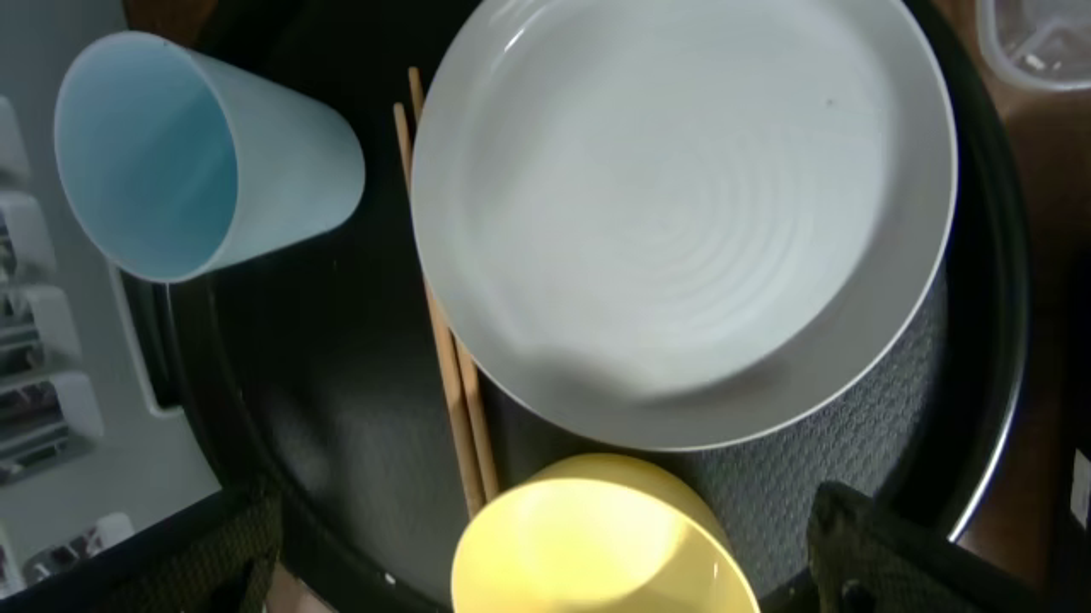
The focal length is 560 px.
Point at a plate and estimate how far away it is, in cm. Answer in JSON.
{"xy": [687, 162], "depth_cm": 20.6}
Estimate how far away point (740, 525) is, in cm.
23.0
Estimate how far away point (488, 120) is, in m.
0.220
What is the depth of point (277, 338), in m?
0.281
